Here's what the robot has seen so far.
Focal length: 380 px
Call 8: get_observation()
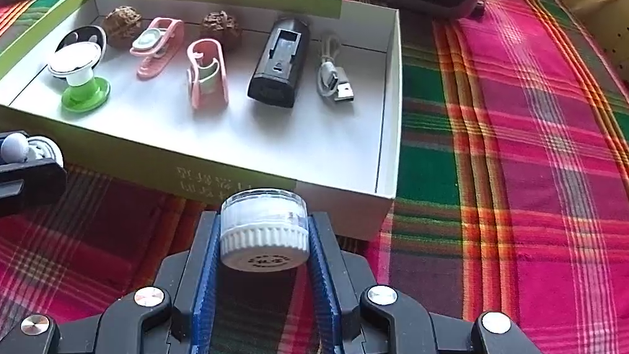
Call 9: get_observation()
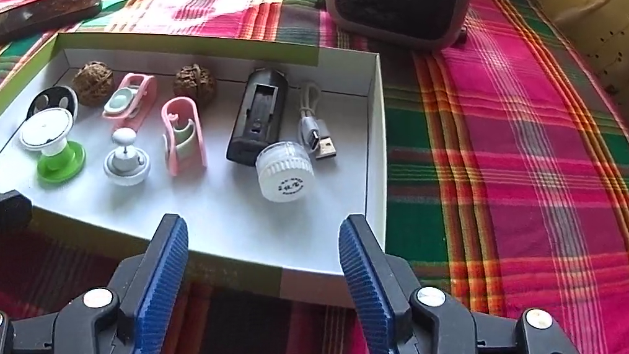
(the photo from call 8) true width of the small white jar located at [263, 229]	2.6cm
